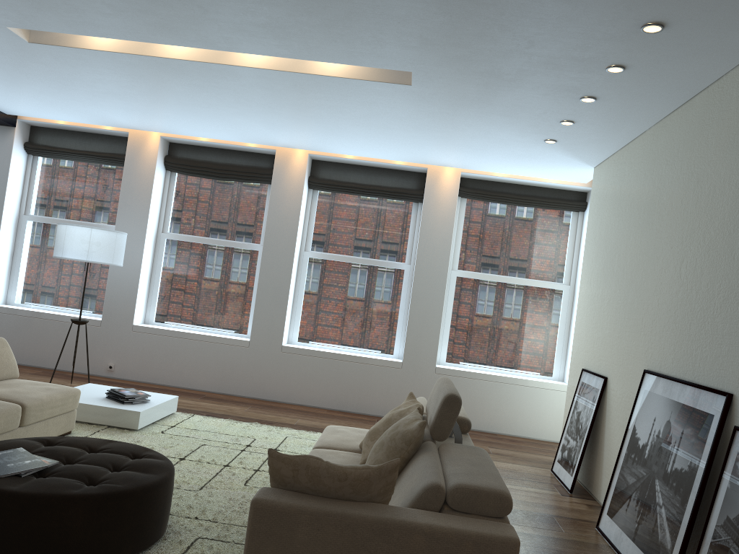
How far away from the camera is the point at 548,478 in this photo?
5669 millimetres

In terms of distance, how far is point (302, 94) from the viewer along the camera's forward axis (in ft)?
17.7

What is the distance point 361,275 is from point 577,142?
3.20 metres

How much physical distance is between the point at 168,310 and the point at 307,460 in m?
6.08

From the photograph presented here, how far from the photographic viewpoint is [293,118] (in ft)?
20.3

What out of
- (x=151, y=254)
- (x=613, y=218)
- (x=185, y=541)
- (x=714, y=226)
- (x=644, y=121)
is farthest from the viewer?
(x=151, y=254)

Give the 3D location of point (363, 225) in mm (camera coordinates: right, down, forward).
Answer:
(-77, -646, 8013)

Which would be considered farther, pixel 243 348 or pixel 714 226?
pixel 243 348

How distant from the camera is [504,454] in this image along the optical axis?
21.0 ft

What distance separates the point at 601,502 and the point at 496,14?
3.74 metres

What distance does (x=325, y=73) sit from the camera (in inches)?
190

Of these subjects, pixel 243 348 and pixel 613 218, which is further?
pixel 243 348

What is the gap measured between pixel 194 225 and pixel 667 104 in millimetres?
5682

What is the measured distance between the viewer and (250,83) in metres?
5.26

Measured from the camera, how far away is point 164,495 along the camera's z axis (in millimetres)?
3185

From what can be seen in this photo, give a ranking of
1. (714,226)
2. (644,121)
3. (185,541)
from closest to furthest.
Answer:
(185,541) → (714,226) → (644,121)

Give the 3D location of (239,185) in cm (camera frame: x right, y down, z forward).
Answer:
(-165, -116, 812)

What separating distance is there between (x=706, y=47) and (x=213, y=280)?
606 centimetres

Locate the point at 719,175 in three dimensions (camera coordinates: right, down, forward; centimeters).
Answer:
(206, -60, 377)

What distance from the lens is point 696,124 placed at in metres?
4.19

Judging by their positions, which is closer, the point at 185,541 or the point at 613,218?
the point at 185,541

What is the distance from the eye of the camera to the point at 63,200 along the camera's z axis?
8.24 m

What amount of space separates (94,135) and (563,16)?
259 inches
